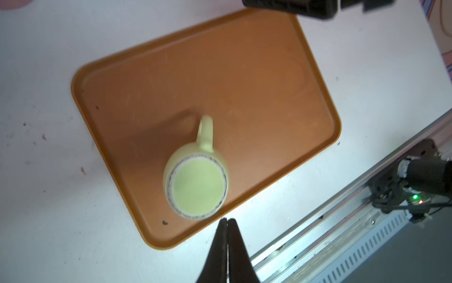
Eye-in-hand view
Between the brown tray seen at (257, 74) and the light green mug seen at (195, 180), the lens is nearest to the light green mug.
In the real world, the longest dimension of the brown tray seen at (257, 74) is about 38.4 cm.
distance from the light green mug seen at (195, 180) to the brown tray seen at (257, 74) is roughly 20.9 cm
